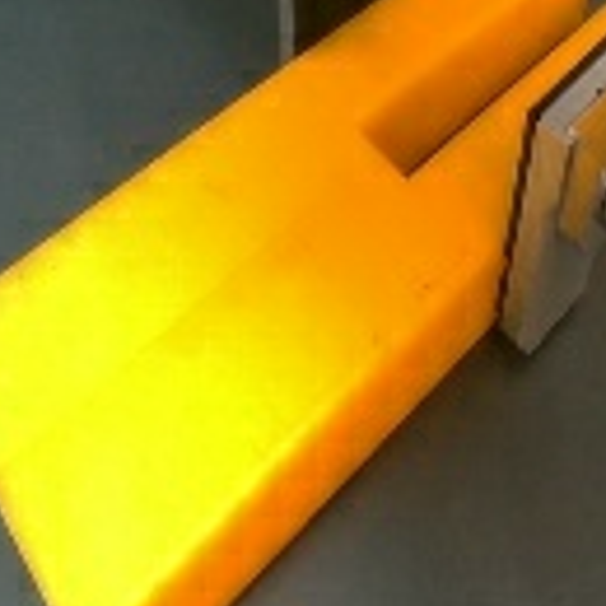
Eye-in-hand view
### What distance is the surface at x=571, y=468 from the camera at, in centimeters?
12.3 centimeters

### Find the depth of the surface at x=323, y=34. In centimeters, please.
14.6 centimeters

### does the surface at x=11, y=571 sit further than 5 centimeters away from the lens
yes

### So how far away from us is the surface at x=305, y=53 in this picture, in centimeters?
14.0 centimeters

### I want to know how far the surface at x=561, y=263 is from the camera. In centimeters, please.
11.5 centimeters

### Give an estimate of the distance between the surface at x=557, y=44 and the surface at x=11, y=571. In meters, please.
0.135 meters

